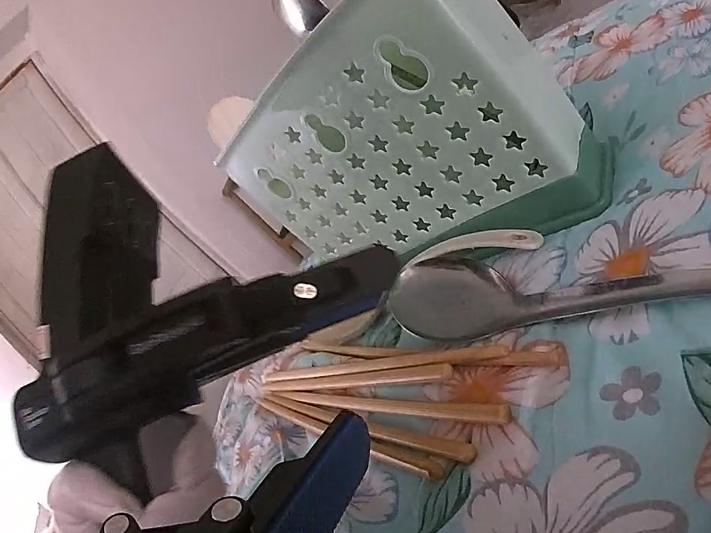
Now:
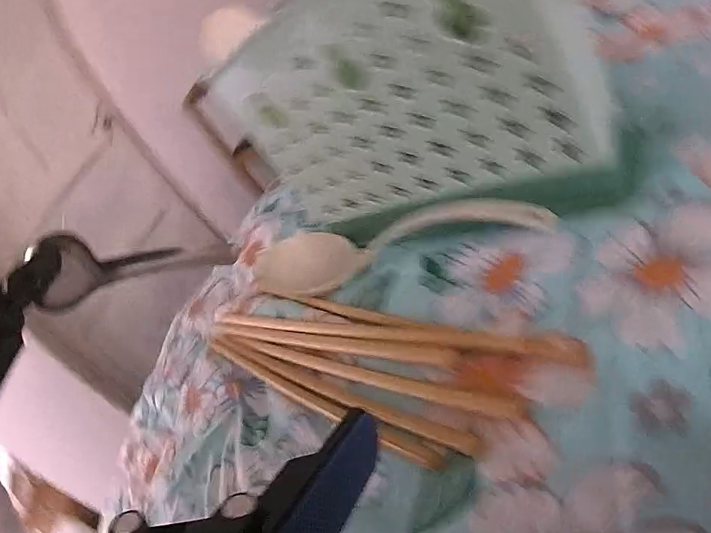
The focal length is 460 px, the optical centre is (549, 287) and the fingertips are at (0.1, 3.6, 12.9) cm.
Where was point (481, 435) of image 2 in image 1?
[473, 442]
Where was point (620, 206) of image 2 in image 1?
[602, 215]
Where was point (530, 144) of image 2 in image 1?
[499, 170]
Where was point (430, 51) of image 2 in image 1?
[392, 104]
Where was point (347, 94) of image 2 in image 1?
[335, 156]
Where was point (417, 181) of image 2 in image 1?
[414, 224]
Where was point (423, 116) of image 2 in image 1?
[403, 164]
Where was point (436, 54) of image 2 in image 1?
[398, 106]
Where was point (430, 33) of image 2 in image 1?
[388, 87]
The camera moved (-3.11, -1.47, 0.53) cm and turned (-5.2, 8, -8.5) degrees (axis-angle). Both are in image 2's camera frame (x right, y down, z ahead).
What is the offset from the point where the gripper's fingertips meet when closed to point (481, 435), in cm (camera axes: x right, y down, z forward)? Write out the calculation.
Same point in image 1: (473, 442)
Lens distortion: small
With the camera's turn undone = (473, 442) rotated by (5.2, -8, 8.5) degrees = (388, 384)
Shift in x = 388 - 481 = -93 px
Pixels from centre = 388 - 549 = -161 px
Depth = (focal length · move right - pixels from centre · move ahead) / shift = (460 · (-3.11) - (-161) · 0.53) / (-93) = (-1430.6 - (-85.33)) / (-93) = -1345.27 / (-93) = 14.5 cm
Right of the camera ≈ -2.2 cm
Down from the camera ≈ 4.9 cm
Offset = (right, down, depth) - fingertips = (-2.2, 4.9, 14.5) - (0.1, 3.6, 12.9) = (-2.3, 1.3, 1.6) cm
Would closing now pinch that exact spot? maybe
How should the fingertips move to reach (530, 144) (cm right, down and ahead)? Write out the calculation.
Same point in image 1: (499, 170)
Lens distortion: small
With the camera's turn undone = (499, 170) rotated by (5.2, -8, 8.5) degrees = (453, 110)
Shift in x = 453 - 530 = -77 px
Pixels from centre = 453 - 549 = -96 px
Depth = (focal length · move right - pixels from centre · move ahead) / shift = (460 · (-3.11) - (-96) · 0.53) / (-77) = (-1430.6 - (-50.88)) / (-77) = -1379.72 / (-77) = 17.9 cm
Right of the camera = (x - centre x) · depth / focal length = (530 - 549) · 17.9 / 460 = -0.7 cm
Down from the camera = (y - centre y) · depth / focal length = (144 - 287) · 17.9 / 460 = -5.6 cm
Offset = (right, down, depth) - fingertips = (-0.7, -5.6, 17.9) - (0.1, 3.6, 12.9) = (-0.8, -9.2, 5.0) cm
Would closing now pinch that exact spot? no
